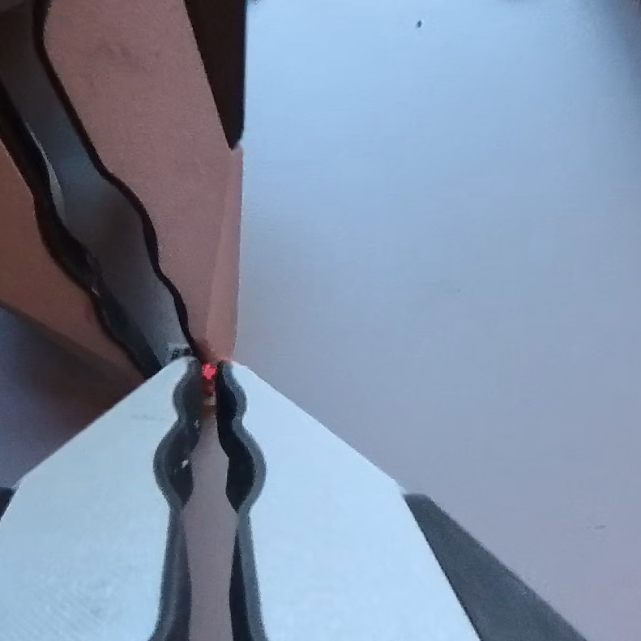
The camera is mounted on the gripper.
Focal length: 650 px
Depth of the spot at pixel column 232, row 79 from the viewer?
The z-distance from the camera to the spot at pixel column 232, row 79 is 127 mm.
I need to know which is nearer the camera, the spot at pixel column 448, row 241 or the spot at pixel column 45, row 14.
In this photo, of the spot at pixel column 448, row 241 and the spot at pixel column 45, row 14, the one closer to the camera is the spot at pixel column 45, row 14.
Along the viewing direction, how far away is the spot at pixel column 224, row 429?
The camera is separated from the spot at pixel column 224, row 429 by 123 mm.
